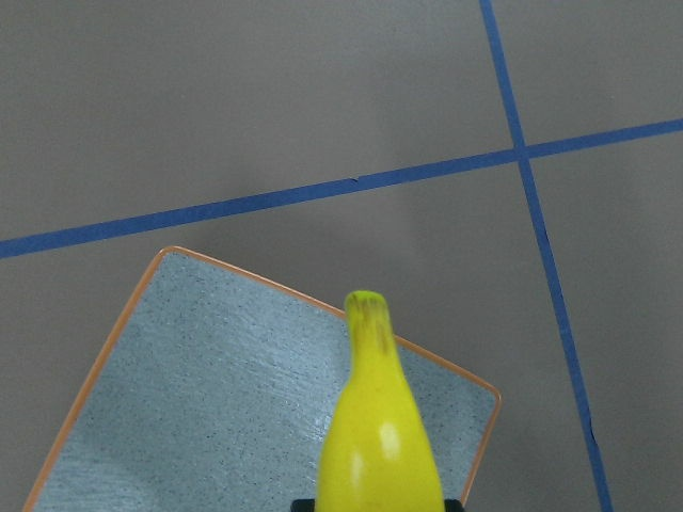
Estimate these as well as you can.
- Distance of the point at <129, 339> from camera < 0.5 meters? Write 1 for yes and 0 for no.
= 1
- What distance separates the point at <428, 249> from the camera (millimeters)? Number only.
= 356
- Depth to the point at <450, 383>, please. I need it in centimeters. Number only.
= 29
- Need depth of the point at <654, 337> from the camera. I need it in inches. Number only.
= 16
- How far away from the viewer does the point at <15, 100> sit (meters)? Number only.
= 0.30
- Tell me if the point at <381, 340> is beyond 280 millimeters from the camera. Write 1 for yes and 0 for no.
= 0
